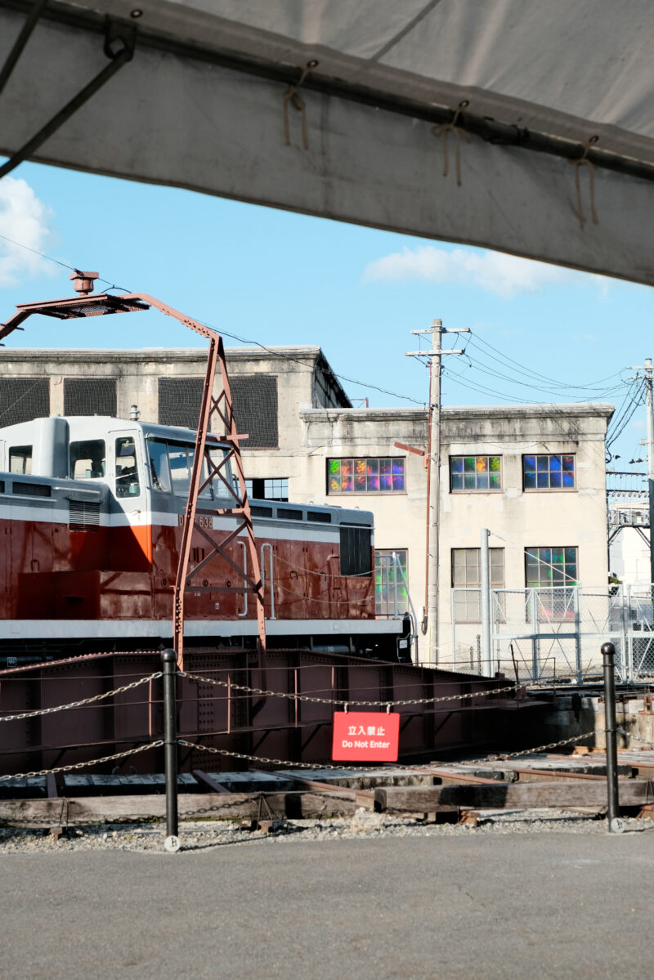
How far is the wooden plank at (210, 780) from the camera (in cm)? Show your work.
Edge pixels: (192, 770), (228, 793)
Physical span ≈ 43.0 cm
Span in the image = √((228 − 192)² + (793 − 770)²) = 43 px
Focal length ≈ 1030 px
Distance from the camera = focal length × physical span / span in the image = 1030 × 43.0 / 43 = 1030.0 cm
